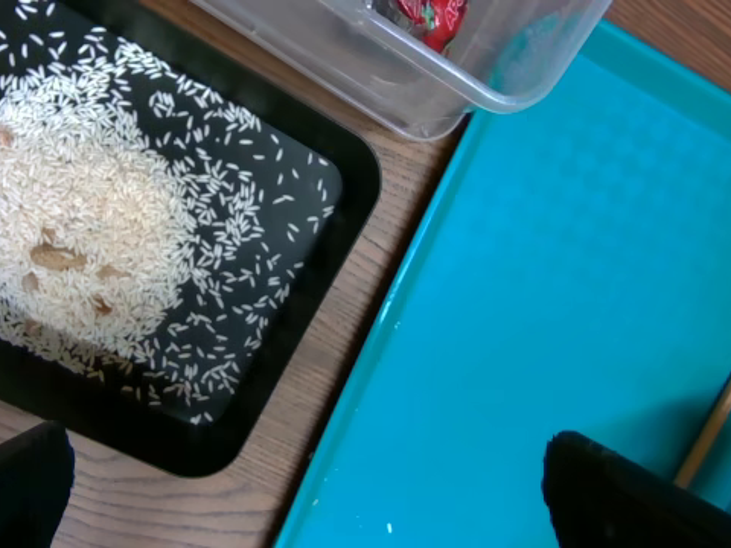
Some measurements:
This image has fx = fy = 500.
Is the tool tip left of the teal tray at x=599, y=268?

yes

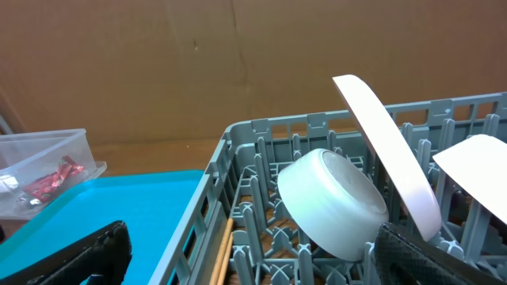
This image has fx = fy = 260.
Is the tool tip left of the thin wooden chopstick at x=227, y=234?

no

